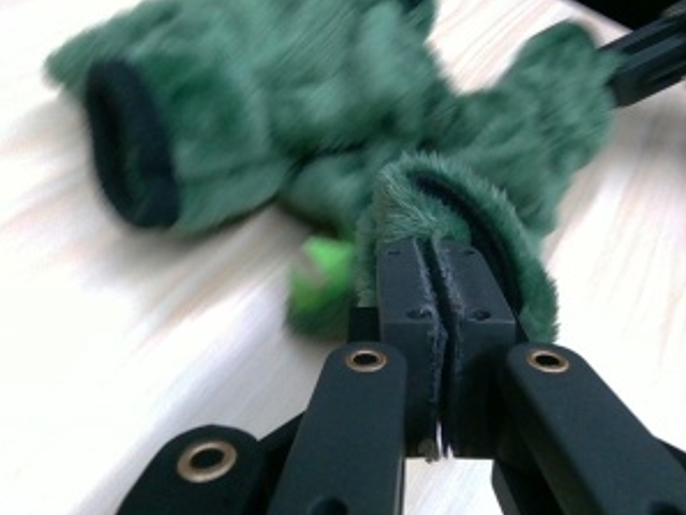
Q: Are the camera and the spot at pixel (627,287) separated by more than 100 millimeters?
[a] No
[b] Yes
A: [b]
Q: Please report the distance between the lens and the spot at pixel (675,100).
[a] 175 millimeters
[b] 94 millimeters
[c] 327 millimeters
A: [c]
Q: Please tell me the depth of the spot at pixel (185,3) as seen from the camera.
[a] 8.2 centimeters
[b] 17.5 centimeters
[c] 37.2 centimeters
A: [b]
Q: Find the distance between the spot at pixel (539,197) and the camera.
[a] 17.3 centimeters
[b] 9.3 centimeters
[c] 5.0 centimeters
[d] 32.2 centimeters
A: [a]
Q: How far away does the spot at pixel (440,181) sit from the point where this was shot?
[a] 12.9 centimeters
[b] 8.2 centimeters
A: [a]
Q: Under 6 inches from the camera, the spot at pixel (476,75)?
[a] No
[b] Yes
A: [a]
